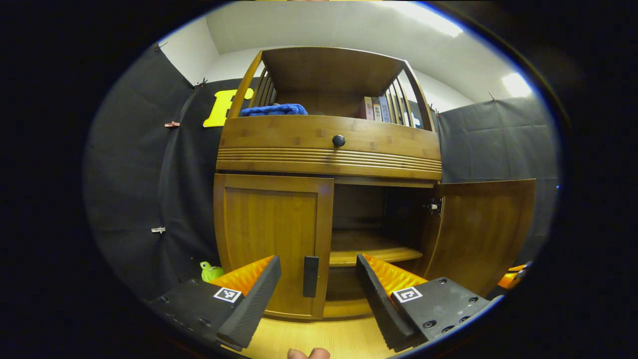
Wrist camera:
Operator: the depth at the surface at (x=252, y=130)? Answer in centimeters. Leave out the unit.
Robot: 33.8
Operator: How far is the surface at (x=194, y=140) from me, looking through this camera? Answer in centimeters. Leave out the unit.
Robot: 71.2
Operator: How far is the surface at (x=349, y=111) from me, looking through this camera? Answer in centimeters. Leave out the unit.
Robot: 75.7
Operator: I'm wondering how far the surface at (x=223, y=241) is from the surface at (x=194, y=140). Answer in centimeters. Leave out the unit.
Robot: 77.7
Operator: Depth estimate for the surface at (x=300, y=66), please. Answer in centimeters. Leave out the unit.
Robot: 53.6
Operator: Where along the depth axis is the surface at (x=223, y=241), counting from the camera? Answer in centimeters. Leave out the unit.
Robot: 31.8
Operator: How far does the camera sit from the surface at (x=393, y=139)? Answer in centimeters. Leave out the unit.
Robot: 33.3
